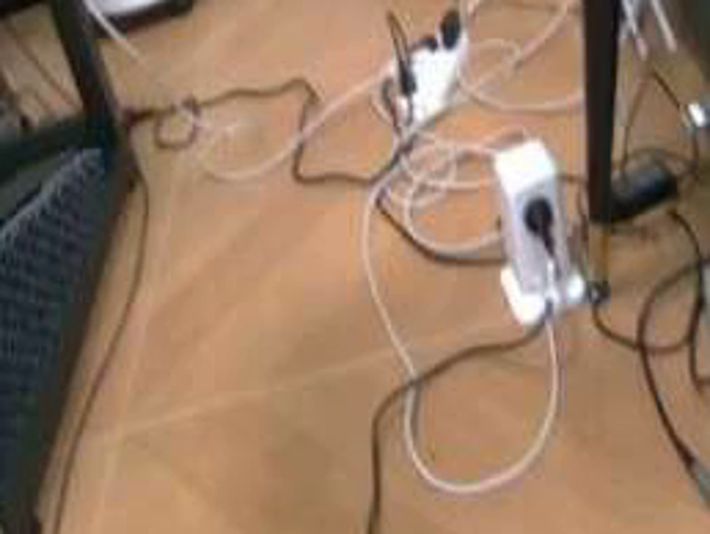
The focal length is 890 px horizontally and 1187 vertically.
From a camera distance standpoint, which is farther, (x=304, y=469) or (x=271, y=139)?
(x=271, y=139)

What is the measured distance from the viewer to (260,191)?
1.627m

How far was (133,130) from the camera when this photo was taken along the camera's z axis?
194.3 centimetres

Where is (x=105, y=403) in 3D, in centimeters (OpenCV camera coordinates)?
(-36.6, 14.8, 134.7)

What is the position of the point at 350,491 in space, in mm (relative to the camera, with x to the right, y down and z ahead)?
(-3, 201, 1096)

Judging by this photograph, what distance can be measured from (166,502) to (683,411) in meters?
0.646

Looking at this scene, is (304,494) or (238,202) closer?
(304,494)

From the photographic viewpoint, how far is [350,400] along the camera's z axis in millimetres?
1201

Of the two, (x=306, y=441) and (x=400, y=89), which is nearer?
(x=306, y=441)

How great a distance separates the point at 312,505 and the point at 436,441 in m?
0.161

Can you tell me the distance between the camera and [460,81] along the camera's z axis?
1687mm

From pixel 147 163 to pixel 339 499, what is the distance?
0.909 metres

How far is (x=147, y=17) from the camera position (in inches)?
94.03

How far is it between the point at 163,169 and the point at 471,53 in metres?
0.637

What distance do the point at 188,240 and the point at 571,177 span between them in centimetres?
66.4

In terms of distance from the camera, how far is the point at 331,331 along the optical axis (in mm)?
1305

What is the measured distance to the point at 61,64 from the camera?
2.350m

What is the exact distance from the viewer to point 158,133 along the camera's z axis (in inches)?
74.48

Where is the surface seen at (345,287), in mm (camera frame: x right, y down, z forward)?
(-12, 21, 1362)

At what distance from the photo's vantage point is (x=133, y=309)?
1.488m

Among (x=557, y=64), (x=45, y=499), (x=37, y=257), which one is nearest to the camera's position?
(x=37, y=257)

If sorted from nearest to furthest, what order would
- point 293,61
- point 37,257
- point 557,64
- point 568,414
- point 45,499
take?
point 37,257, point 568,414, point 45,499, point 557,64, point 293,61

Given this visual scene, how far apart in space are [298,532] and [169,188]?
0.787 metres
